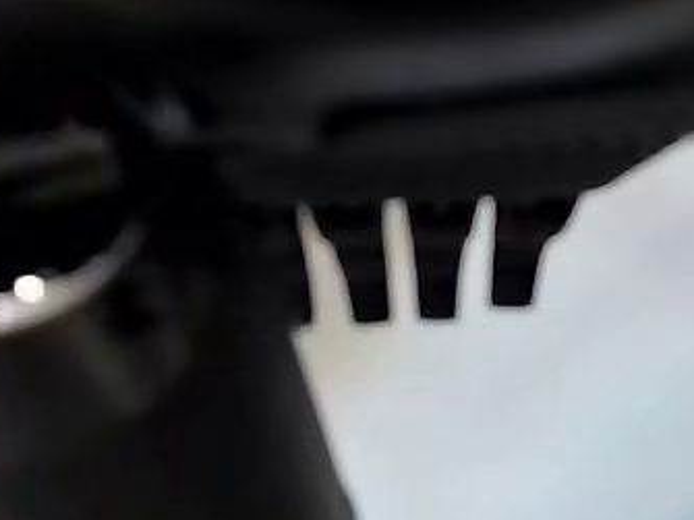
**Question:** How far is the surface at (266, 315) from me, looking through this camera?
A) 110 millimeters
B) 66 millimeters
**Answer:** B) 66 millimeters

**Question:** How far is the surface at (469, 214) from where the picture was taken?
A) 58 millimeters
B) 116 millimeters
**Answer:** B) 116 millimeters

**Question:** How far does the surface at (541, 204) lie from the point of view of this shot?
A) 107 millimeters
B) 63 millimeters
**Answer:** A) 107 millimeters

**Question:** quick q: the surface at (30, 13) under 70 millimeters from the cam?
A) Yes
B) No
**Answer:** A) Yes

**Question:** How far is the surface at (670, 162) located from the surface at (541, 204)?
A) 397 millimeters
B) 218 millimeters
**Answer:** B) 218 millimeters

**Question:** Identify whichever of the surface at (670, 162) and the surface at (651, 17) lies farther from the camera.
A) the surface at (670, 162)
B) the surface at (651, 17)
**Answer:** A) the surface at (670, 162)

